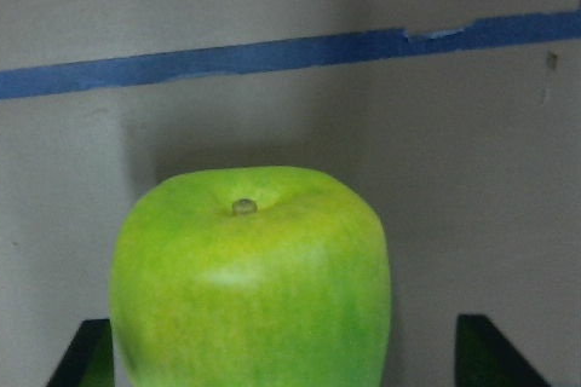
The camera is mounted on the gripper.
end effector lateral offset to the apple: left by 0.009 m
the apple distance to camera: 0.131 m
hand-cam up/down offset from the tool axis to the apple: up by 0.027 m
